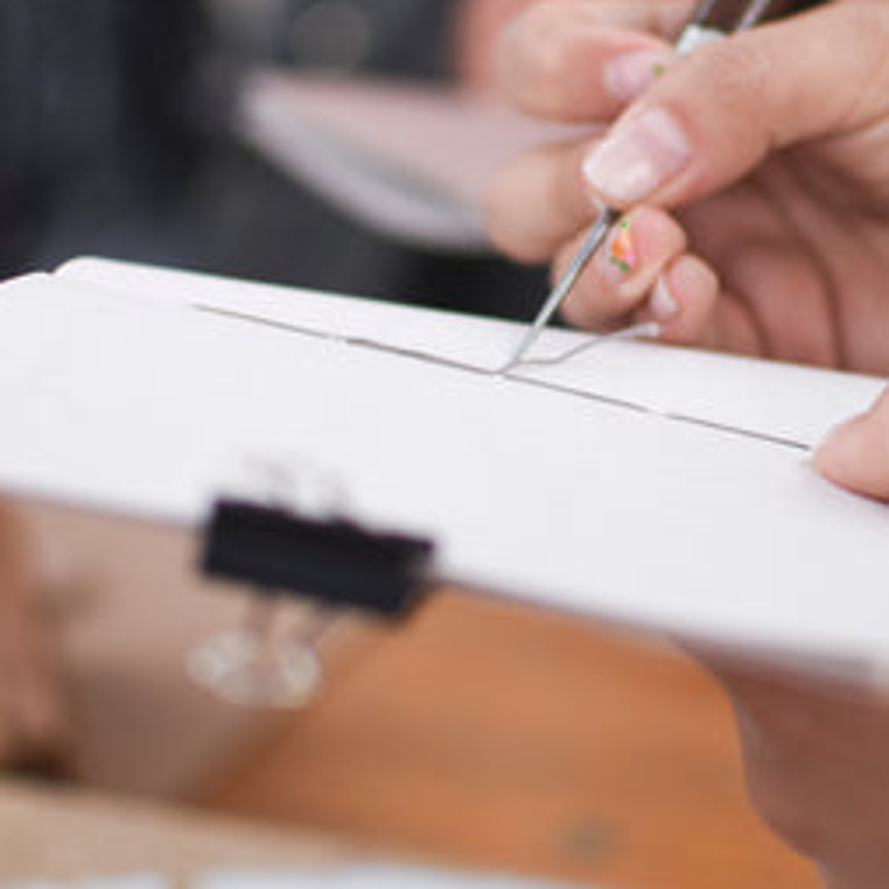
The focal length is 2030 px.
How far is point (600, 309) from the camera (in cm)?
39.4
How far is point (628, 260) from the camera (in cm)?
38.9
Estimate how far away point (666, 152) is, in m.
0.377
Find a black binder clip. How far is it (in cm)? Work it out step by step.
Location: (295, 572)
Edges: (190, 670), (411, 537)
Size in the image = sqrt((411 - 190)^2 + (670 - 537)^2) = 258 px
True size: about 3.8 cm
Depth = focal length * true size / size in the image = 2030 * 3.8 / 258 = 29.9 cm
